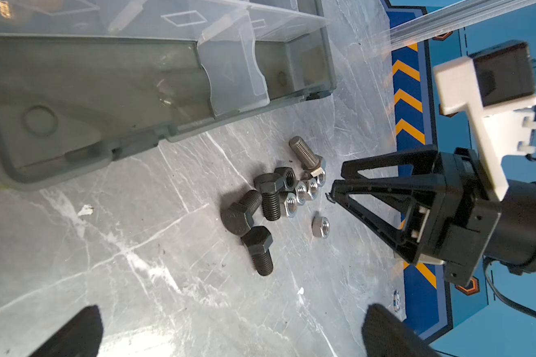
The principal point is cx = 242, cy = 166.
<question>How far is the silver nut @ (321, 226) from the closed-fingertip point along each camera axis (x right, y down, z forward)? Report x, y, z in cm, measured from the fingertips.</question>
<answer>(10.8, 2.0, 24.2)</answer>
